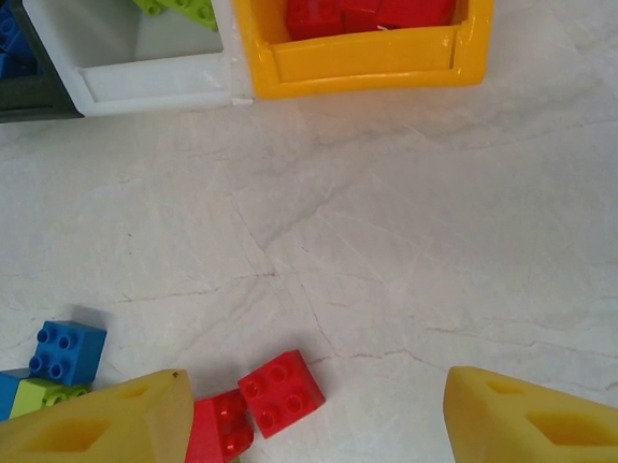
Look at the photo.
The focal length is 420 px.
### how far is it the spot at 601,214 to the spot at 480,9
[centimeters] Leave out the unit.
11.4

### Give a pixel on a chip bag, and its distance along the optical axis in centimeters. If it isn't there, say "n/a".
n/a

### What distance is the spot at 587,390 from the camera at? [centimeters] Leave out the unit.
19.1

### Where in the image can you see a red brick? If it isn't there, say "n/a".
282,392

